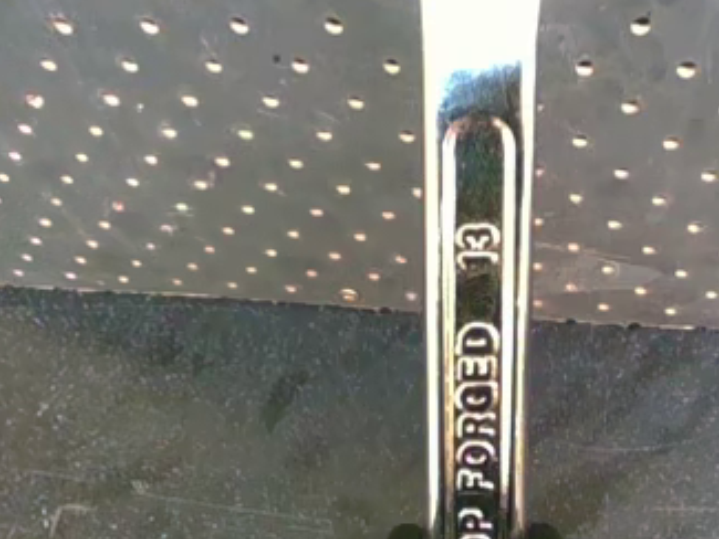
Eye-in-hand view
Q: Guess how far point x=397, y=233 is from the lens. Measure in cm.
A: 26.4
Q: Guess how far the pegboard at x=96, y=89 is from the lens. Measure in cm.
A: 23.6
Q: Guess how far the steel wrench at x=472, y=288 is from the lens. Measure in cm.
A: 7.6
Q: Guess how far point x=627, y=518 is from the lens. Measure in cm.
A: 24.7
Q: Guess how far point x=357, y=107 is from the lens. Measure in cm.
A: 21.6
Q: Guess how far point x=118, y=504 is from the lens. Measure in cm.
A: 29.9
